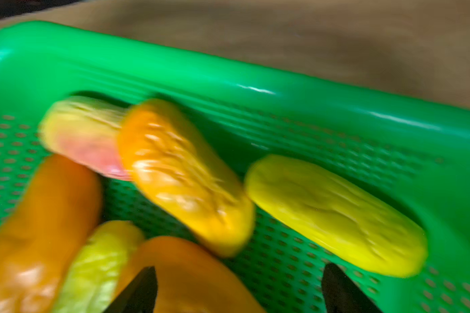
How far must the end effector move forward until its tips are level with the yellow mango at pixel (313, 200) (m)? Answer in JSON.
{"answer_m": 0.050}
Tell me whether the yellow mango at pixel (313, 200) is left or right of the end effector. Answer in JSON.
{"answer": "right"}
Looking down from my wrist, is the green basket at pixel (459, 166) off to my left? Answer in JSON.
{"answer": false}
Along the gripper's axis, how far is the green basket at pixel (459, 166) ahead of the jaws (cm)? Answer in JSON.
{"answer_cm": 3.5}
